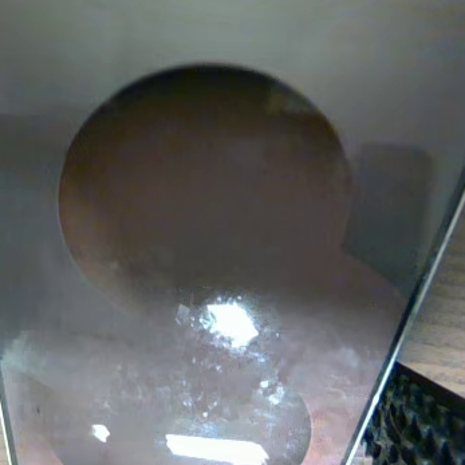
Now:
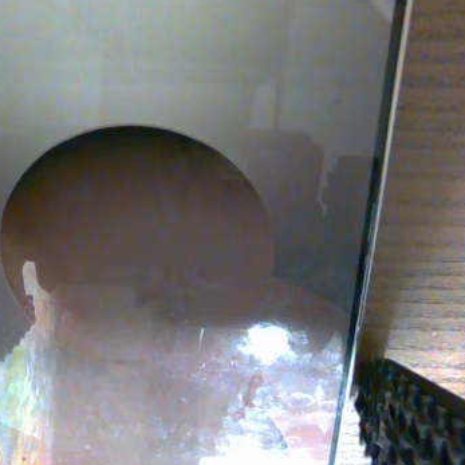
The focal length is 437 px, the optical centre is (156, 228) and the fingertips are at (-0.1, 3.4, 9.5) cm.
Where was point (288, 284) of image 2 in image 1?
[354, 258]
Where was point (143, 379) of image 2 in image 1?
[181, 343]
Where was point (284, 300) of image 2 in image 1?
[345, 276]
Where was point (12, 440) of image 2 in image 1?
[30, 391]
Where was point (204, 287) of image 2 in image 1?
[264, 252]
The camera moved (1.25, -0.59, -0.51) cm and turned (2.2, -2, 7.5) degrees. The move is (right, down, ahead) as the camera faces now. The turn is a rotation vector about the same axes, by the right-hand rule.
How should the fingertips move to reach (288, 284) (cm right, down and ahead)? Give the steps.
Same point in image 1: (354, 258)
Lens distortion: small
With the camera's turn undone = (354, 258) rotated by (-2.2, 2, -7.5) degrees = (377, 248)
Disparity in x = 377 - 288 = 89 px
Pixels from centre = 377 - 156 = 221 px
Depth = (focal length × move right - pixels from centre × move ahead) / disparity = (437 × 1.25 - 221 × (-0.51)) / 89 = (546.25 - (-112.71)) / 89 = 658.96 / 89 = 7.4 cm
Right of the camera = (x - centre x) × depth / focal length = (288 - 156) × 7.4 / 437 = 2.2 cm
Down from the camera = (y - centre y) × depth / focal length = (284 - 228) × 7.4 / 437 = 0.9 cm
Offset = (right, down, depth) - fingertips = (2.2, 0.9, 7.4) - (-0.1, 3.4, 9.5) = (2.3, -2.5, -2.1) cm
Between the fingers? no
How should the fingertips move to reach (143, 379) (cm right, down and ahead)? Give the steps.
Same point in image 1: (181, 343)
Lens distortion: small
With the camera's turn undone = (181, 343) rotated by (-2.2, 2, -7.5) degrees = (213, 356)
Disparity in x = 213 - 143 = 70 px
Pixels from centre = 213 - 156 = 57 px
Depth = (focal length × move right - pixels from centre × move ahead) / disparity = (437 × 1.25 - 57 × (-0.51)) / 70 = (546.25 - (-29.07)) / 70 = 575.32 / 70 = 8.2 cm
Right of the camera = (x - centre x) × depth / focal length = (143 - 156) × 8.2 / 437 = -0.2 cm
Down from the camera = (y - centre y) × depth / focal length = (379 - 228) × 8.2 / 437 = 2.8 cm
Offset = (right, down, depth) - fingertips = (-0.2, 2.8, 8.2) - (-0.1, 3.4, 9.5) = (-0.1, -0.6, -1.3) cm
Between the fingers? maybe
